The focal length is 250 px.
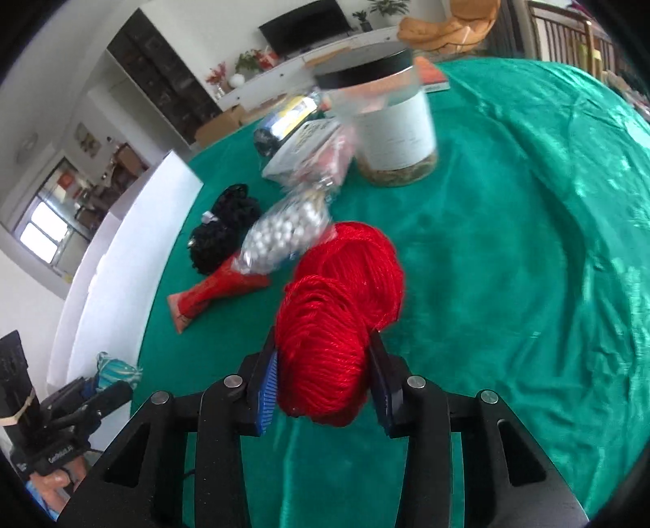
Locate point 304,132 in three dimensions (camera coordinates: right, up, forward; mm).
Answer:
(-22, 184, 303)

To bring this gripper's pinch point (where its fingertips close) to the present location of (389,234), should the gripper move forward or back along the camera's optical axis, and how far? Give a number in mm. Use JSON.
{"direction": "forward", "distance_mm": 62}

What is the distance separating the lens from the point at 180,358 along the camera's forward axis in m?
0.22

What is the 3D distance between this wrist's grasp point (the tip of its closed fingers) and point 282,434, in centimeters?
8.2

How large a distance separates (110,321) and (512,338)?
40.2cm

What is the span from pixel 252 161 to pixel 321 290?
0.36 metres

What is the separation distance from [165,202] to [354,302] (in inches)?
15.46

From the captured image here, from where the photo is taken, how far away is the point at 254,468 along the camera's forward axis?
0.13 m

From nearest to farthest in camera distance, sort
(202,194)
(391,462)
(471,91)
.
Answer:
(391,462)
(471,91)
(202,194)

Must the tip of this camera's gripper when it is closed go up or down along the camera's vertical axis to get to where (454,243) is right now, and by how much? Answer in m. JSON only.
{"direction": "up", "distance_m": 0.055}

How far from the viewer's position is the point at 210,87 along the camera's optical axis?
2240mm

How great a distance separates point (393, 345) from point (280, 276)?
0.376ft

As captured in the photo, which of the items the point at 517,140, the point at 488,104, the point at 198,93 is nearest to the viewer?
the point at 517,140

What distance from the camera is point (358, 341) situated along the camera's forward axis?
89mm

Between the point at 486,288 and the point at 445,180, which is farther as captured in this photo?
the point at 445,180

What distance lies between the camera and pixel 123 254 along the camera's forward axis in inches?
10.56

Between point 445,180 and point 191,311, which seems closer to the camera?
point 445,180

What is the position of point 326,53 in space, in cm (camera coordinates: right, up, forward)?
(5.7, 215.1, 181.6)

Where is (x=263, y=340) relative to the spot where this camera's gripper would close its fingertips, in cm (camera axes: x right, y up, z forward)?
(-4.7, -2.0, 6.1)

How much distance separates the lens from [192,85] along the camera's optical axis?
217.5cm

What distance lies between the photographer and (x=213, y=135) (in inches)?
96.98

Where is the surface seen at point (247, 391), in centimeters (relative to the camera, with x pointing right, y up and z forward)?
(-2.3, -3.8, 6.9)

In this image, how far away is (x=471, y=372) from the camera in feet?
0.38

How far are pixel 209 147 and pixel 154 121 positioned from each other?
398.4 cm

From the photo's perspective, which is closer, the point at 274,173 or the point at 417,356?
the point at 417,356

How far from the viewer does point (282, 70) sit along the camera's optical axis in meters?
2.03

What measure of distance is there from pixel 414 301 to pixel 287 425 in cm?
11.9
